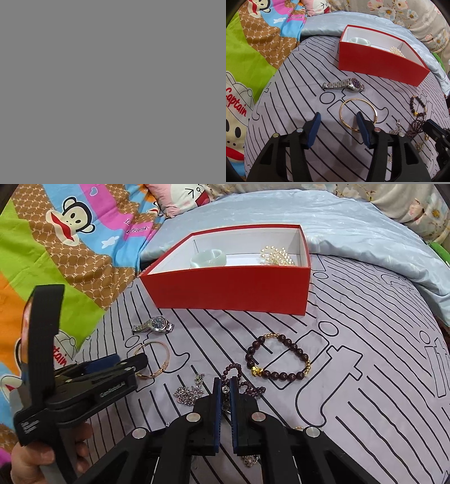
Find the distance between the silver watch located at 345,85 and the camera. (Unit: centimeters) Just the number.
14.5
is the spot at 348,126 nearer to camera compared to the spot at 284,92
yes
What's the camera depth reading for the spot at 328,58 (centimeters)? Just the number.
20.1
